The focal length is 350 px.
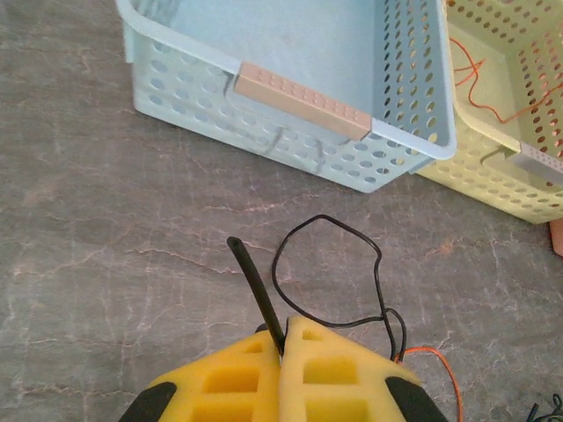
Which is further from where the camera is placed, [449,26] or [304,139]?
[449,26]

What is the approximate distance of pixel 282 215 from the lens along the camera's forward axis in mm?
251

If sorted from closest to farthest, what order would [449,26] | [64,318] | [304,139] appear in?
[64,318] < [304,139] < [449,26]

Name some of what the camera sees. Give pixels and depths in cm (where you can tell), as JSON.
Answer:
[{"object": "single black cable", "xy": [275, 264]}, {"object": "blue basket", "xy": [299, 98], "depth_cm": 18.3}]

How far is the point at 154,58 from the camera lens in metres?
0.18

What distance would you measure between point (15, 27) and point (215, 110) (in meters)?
0.15

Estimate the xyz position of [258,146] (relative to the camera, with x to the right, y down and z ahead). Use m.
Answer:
(-0.014, -0.047, 0.246)

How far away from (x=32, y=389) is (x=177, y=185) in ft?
0.43

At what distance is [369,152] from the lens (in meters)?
0.23

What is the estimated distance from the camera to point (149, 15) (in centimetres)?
20.8

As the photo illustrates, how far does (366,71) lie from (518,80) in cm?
24.8

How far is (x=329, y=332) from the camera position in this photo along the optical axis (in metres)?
0.08

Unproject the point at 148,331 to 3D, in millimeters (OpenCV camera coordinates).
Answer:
(-71, 66, 191)

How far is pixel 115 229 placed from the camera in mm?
204

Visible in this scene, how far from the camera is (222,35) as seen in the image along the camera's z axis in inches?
11.42

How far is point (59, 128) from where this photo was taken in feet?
0.70

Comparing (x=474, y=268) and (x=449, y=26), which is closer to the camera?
(x=474, y=268)

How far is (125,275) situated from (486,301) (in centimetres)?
28.8
